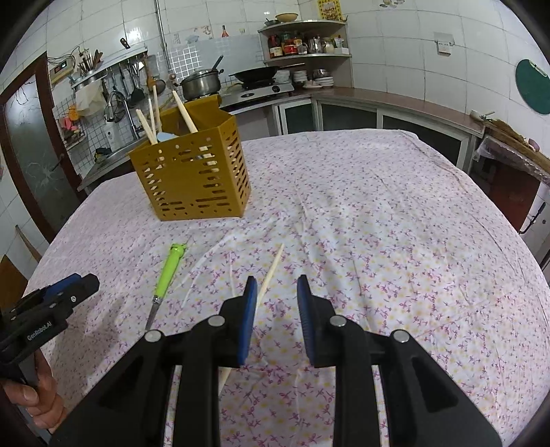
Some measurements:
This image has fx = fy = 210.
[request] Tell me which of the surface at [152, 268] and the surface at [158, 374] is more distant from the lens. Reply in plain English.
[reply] The more distant is the surface at [152, 268].
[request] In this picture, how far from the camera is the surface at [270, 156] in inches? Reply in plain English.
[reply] Roughly 17.3 inches from the viewpoint.
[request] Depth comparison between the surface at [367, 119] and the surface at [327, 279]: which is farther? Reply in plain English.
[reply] The surface at [367, 119] lies farther out.
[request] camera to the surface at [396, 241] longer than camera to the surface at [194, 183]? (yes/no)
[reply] no
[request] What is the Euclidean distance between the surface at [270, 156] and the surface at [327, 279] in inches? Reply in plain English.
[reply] Straight line: 12.5 inches.
